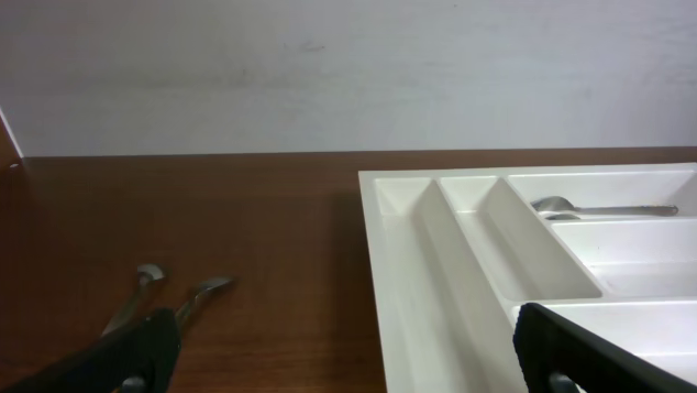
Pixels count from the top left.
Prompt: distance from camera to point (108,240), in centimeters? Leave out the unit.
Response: 40.8

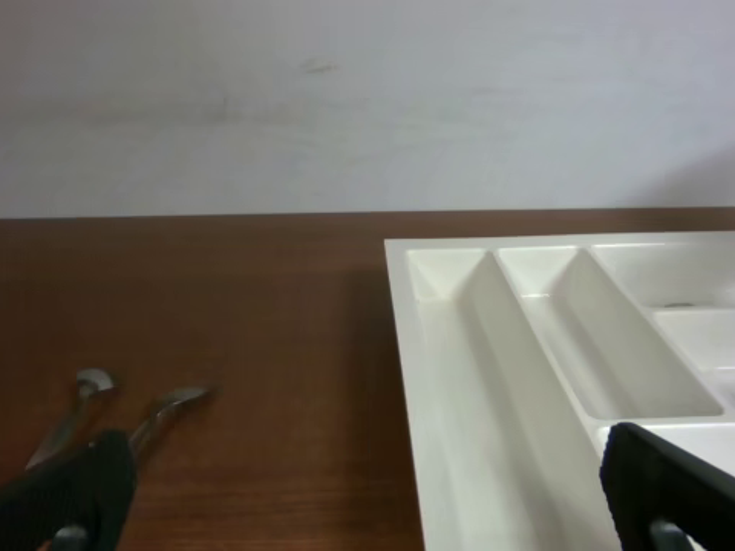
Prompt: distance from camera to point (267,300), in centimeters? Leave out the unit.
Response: 45.1

